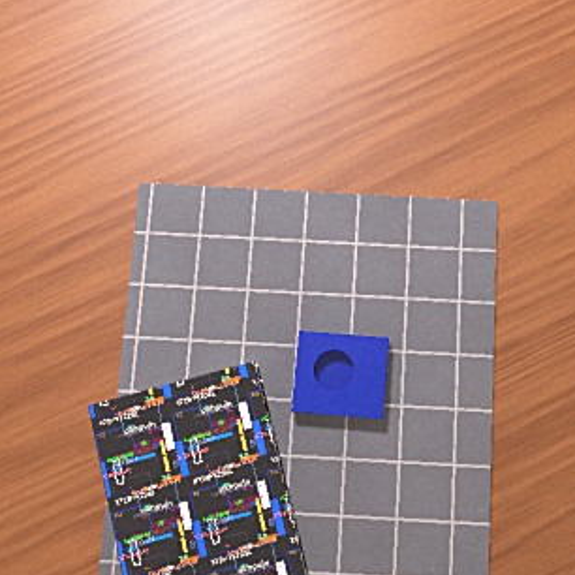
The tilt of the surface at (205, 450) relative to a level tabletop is 0°.
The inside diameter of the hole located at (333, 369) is 2.8 centimeters.
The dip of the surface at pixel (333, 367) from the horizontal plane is 0°.
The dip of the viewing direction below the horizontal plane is 81°.
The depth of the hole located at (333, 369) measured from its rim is 1.0 centimeters.
